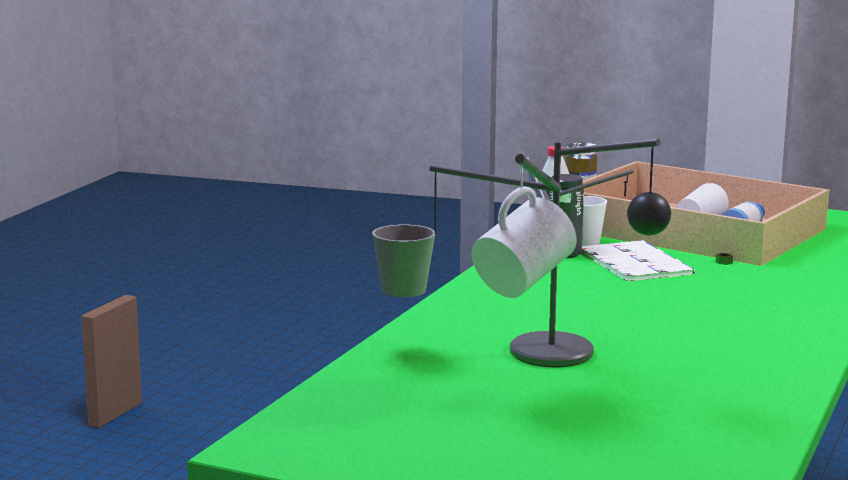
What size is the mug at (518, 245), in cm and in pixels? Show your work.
Real size ≈ 13.7 cm
Endpoints: (483, 281), (557, 206)
Size in pixels = √((557 - 483)² + (281 - 206)²) = 105 px
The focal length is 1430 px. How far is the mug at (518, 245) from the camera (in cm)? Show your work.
Depth = focal length × real size / size in pixels = 1430 × 13.7 / 105 = 186.6 cm
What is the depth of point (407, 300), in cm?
437.9
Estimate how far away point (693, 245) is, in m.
2.487
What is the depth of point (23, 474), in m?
3.174
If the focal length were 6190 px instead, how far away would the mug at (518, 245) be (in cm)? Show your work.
Depth = focal length × real size / size in pixels = 6190 × 13.7 / 105 = 807.6 cm
